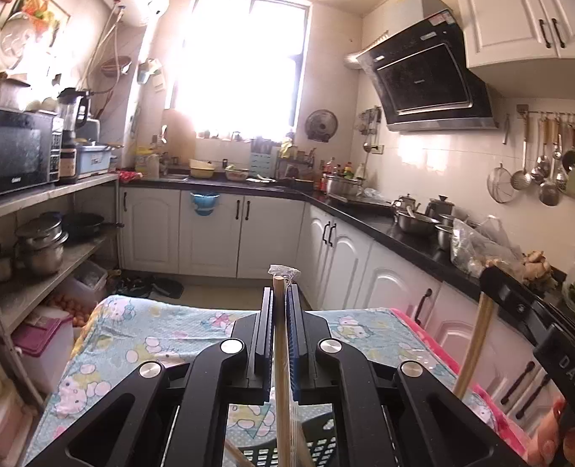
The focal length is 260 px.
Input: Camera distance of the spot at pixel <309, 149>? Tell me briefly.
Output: The depth is 7.2 feet.
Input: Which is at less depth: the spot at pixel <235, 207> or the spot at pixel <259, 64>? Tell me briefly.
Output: Closer: the spot at pixel <235, 207>
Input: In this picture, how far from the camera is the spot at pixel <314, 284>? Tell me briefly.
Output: Approximately 5.1 feet.
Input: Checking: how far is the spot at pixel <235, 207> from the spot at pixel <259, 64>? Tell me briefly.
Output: Approximately 4.6 feet.
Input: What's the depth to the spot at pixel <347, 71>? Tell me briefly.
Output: I'd estimate 6.9 feet.
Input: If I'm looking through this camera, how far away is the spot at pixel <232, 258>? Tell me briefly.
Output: Somewhere near 5.7 feet.
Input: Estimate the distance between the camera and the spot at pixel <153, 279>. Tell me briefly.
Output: Roughly 5.3 feet.
